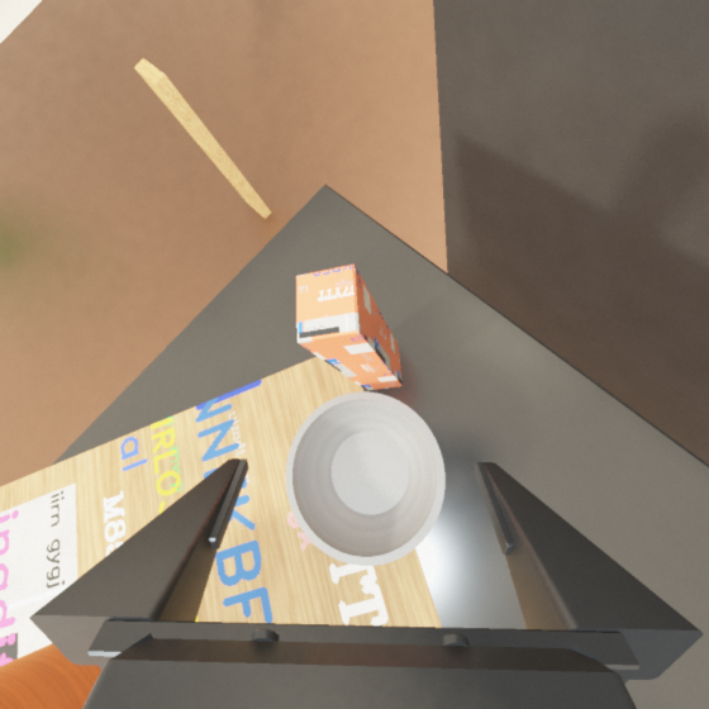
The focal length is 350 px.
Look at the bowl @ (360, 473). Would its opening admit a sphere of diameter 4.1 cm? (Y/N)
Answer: Y
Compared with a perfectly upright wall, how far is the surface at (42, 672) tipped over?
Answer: 1°
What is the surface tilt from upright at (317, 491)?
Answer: 45°
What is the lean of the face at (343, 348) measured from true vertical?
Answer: 0°
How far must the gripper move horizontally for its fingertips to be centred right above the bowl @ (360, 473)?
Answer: 1.5 cm
